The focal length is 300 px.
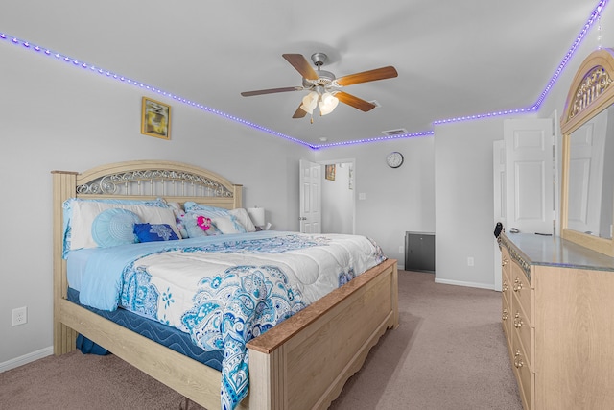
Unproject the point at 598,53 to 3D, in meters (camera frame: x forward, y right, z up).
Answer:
(1.81, 1.78, 0.93)

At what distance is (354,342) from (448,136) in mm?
3465

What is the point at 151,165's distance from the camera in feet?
10.1

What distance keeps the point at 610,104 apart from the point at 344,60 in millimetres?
1740

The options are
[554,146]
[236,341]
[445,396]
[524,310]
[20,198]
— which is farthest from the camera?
[554,146]

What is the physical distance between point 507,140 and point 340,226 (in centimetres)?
493

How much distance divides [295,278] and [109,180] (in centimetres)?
220

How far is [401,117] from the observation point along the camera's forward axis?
4.16 meters

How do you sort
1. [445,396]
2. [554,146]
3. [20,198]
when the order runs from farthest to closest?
[554,146] > [20,198] > [445,396]

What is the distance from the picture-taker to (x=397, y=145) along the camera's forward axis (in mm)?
5324

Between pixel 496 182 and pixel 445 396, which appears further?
pixel 496 182

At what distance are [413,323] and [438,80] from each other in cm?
240

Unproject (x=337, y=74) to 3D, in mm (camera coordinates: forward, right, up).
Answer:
(2762, 281, 1213)

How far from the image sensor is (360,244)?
2.51 metres

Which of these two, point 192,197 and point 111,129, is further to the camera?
point 192,197

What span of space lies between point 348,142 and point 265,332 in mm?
4856

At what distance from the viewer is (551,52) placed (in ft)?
7.89

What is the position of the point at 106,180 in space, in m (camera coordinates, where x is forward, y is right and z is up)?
(2.74, -1.85, 0.22)

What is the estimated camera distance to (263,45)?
7.48 feet

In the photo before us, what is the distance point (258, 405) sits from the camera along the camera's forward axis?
120 centimetres

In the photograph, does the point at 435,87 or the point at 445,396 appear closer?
the point at 445,396

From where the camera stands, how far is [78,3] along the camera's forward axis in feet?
6.02

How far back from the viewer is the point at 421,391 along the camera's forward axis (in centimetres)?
187
